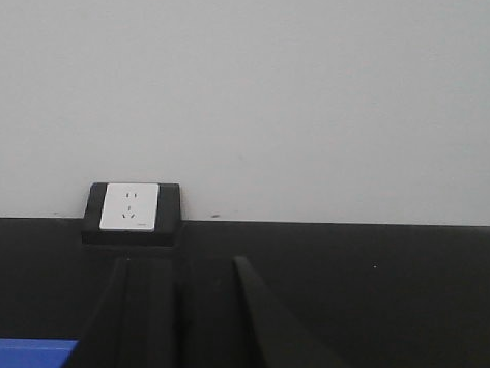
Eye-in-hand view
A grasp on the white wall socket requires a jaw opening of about 3 inches.
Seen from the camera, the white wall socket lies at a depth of 32 inches.
